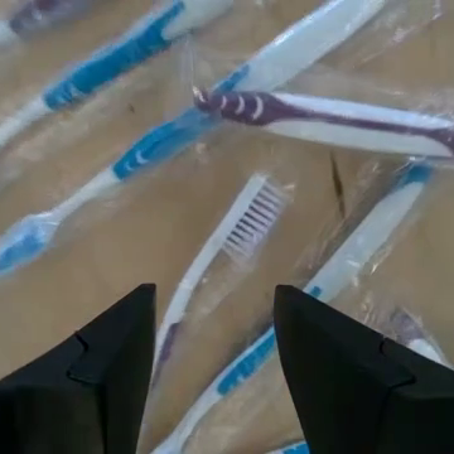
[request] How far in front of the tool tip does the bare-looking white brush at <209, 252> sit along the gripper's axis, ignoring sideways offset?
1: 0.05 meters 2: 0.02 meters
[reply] 1: 0.05 meters
